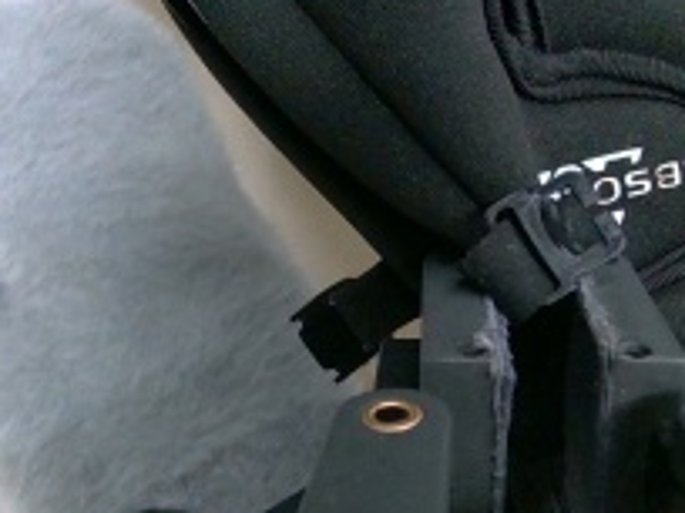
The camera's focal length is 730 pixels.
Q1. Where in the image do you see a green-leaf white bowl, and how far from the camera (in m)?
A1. not in the image

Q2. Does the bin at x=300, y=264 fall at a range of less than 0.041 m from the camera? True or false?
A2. not found

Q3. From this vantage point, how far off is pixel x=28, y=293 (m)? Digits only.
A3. 0.197

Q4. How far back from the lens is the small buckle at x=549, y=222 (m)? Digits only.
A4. 0.090

